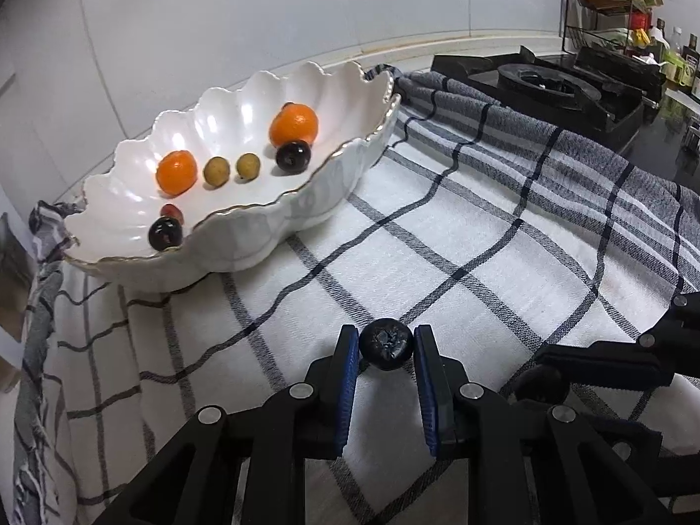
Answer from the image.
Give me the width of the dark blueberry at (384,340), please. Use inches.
0.8 inches

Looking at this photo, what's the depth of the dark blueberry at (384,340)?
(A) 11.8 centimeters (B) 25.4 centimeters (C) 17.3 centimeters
A

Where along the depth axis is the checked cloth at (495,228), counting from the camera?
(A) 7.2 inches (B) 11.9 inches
A

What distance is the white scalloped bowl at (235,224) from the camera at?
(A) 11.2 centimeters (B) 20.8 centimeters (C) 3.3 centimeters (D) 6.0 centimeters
A

